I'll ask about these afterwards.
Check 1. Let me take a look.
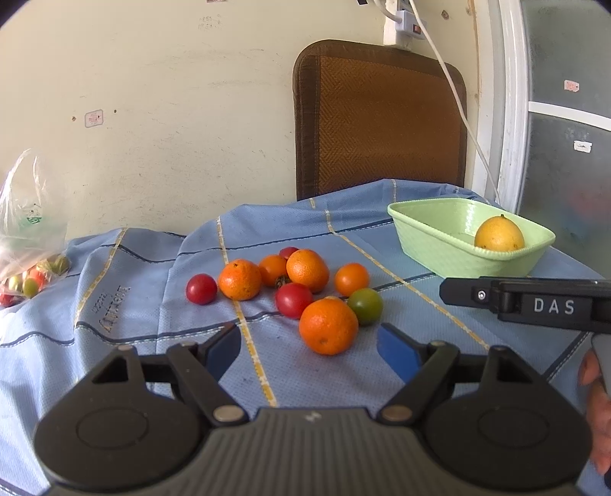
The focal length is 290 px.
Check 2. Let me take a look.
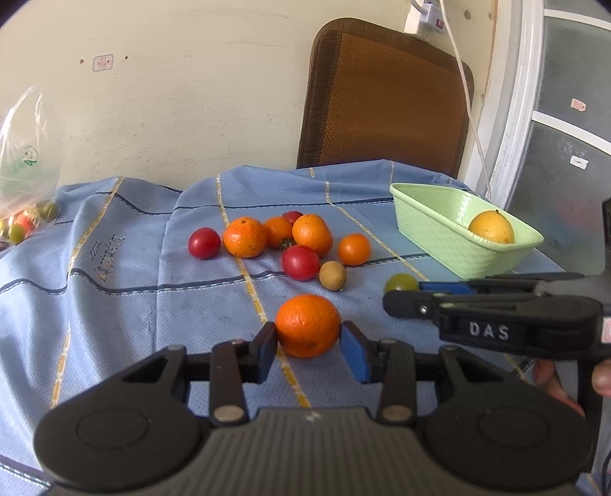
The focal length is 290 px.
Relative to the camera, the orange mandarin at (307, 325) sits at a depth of 14 centimetres.
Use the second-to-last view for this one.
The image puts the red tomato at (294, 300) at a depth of 21 centimetres.
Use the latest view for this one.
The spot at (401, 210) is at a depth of 31 centimetres.
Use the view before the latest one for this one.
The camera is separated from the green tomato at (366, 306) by 20 centimetres.
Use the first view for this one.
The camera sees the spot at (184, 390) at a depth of 7 centimetres.
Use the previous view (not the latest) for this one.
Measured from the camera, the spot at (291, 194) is 46 centimetres away.
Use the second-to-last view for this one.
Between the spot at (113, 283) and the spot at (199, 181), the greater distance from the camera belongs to the spot at (199, 181).
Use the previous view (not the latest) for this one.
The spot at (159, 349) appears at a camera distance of 18 centimetres.
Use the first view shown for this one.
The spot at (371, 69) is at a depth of 37 centimetres.
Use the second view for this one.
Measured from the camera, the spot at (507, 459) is 4 centimetres away.
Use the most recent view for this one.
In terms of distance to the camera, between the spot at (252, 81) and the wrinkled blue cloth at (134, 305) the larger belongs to the spot at (252, 81).
